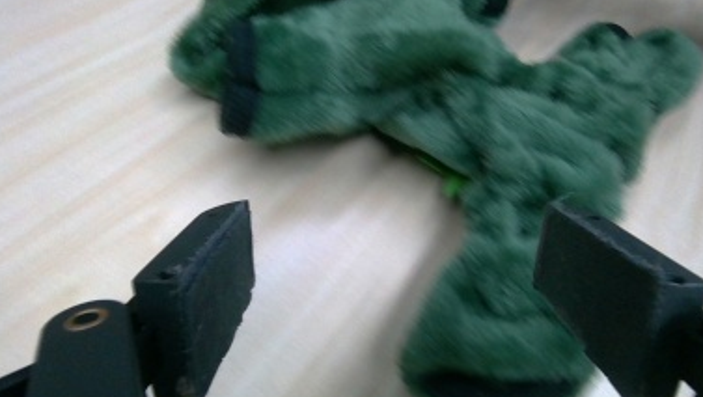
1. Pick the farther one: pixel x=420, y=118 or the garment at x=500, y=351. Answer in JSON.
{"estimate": "pixel x=420, y=118"}
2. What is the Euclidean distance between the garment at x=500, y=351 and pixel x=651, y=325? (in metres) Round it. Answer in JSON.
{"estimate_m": 0.06}
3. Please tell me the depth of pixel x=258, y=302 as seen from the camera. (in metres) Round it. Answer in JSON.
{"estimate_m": 0.15}
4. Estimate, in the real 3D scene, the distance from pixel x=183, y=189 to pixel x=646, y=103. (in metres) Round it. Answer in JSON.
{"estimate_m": 0.21}
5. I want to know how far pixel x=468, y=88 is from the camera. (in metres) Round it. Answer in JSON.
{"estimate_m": 0.17}
